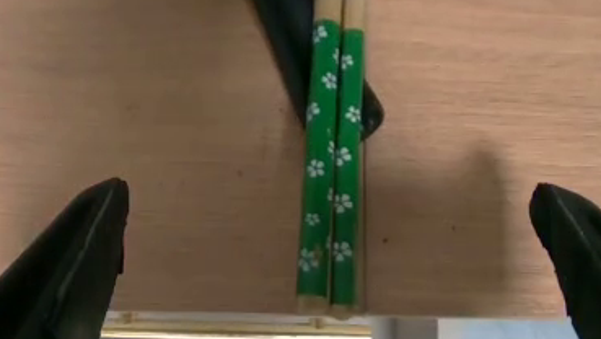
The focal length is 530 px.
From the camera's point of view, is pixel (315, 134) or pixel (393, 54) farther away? Pixel (393, 54).
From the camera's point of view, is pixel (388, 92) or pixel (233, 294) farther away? Pixel (388, 92).
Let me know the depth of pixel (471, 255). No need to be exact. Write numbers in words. Sixteen centimetres.
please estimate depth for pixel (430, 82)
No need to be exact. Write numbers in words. Eighteen centimetres.
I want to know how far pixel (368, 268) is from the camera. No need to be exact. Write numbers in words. Fifteen centimetres.
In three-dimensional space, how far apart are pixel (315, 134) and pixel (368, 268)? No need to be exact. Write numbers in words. Four centimetres.
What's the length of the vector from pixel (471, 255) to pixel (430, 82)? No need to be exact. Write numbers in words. Six centimetres.
